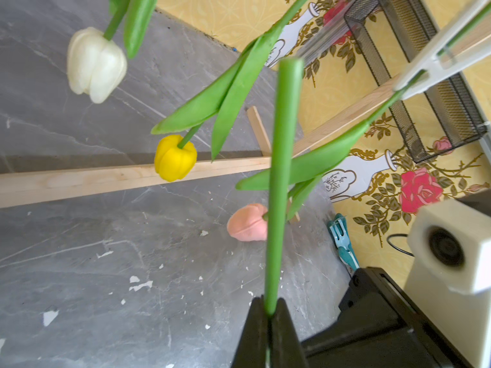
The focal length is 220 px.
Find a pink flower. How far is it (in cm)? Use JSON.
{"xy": [420, 189], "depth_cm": 62.3}
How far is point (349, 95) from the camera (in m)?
0.705
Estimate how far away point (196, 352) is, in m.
0.255
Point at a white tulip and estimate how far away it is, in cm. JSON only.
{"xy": [96, 58], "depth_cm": 15.7}
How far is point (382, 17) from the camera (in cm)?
61.7
